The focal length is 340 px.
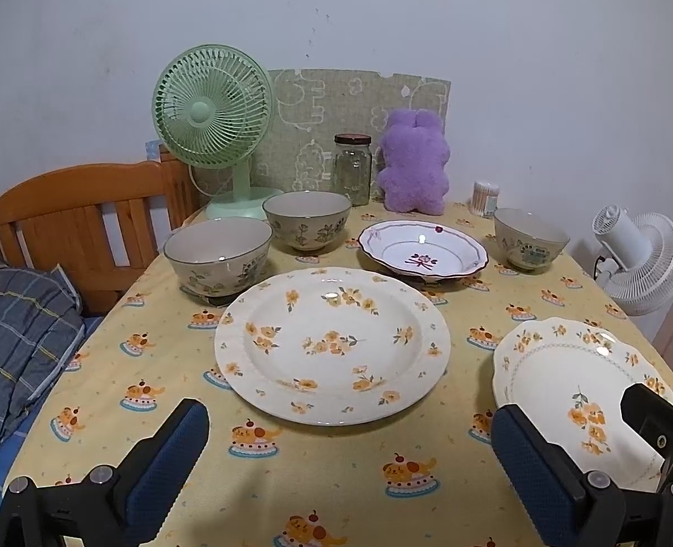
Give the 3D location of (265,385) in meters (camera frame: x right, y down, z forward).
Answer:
(-0.052, 0.080, 0.234)

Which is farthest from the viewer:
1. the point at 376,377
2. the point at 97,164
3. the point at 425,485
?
the point at 97,164

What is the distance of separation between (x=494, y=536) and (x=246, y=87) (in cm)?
58.7

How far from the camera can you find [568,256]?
20.86 inches

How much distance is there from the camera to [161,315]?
0.354 m

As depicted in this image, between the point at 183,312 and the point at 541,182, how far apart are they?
81.5 centimetres

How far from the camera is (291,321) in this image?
1.107 feet

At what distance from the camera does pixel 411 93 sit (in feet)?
2.114

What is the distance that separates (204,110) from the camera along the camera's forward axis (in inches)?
18.03

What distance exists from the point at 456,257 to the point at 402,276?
0.100 meters

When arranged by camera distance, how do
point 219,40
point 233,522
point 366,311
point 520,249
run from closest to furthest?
point 233,522
point 366,311
point 520,249
point 219,40

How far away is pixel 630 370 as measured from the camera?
0.811ft

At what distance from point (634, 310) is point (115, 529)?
0.921 meters

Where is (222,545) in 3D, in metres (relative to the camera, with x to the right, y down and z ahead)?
(-0.072, 0.162, 0.150)

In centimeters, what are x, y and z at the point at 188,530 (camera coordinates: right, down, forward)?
(-9.6, 15.9, 15.6)

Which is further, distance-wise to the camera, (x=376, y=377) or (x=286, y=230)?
(x=286, y=230)

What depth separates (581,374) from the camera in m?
0.267

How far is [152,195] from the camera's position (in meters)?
0.722

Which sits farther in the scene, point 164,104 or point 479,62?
point 479,62

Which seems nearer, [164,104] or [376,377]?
[376,377]

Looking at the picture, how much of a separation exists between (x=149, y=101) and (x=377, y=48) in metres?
0.515

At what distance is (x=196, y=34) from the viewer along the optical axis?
568mm

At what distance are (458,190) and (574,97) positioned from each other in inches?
15.99
